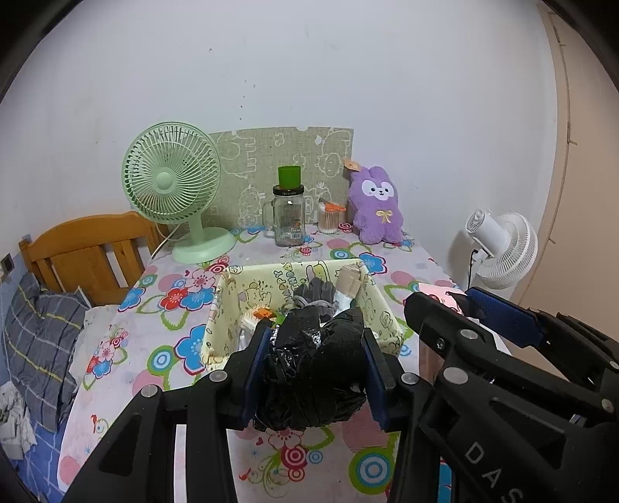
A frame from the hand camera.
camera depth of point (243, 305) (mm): 339
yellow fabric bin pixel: (381, 309)
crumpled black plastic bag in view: Y.
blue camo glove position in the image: No blue camo glove in this image.
